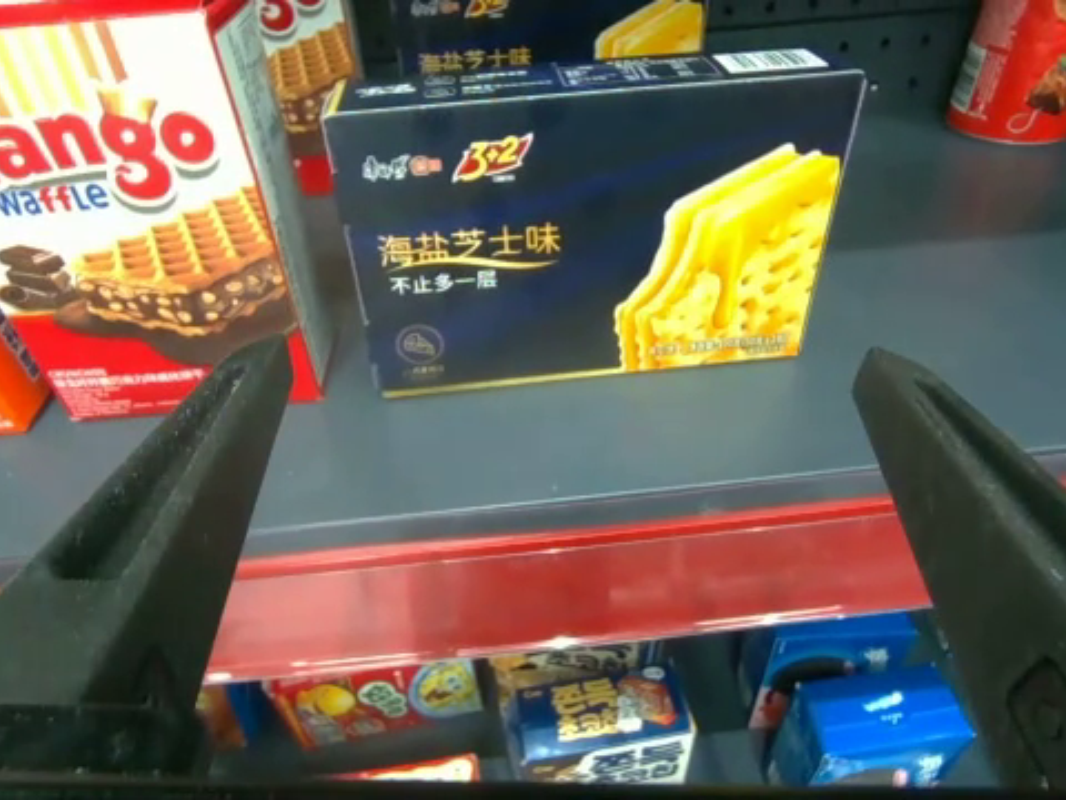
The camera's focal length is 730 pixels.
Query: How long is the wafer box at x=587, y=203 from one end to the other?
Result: About 0.147 m.
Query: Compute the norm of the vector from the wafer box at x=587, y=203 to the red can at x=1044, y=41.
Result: About 0.298 m.
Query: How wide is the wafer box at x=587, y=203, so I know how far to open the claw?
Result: About 0.098 m.
